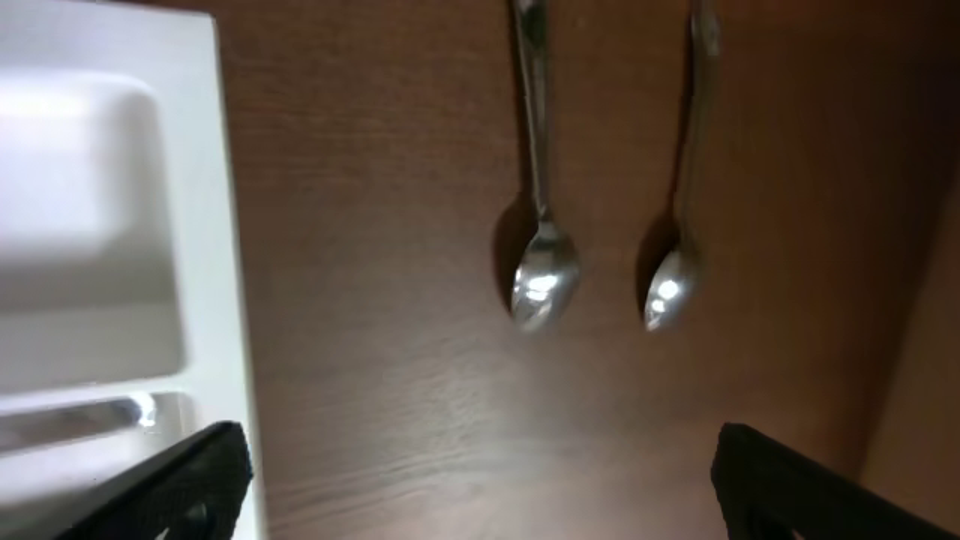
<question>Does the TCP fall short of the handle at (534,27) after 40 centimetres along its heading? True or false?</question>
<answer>False</answer>
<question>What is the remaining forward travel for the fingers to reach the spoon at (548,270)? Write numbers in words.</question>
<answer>Seventeen centimetres</answer>
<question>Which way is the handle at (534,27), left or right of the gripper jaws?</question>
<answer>Right</answer>
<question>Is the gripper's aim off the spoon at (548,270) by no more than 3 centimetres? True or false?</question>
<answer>False</answer>
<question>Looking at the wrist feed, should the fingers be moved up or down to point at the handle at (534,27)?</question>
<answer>Up</answer>
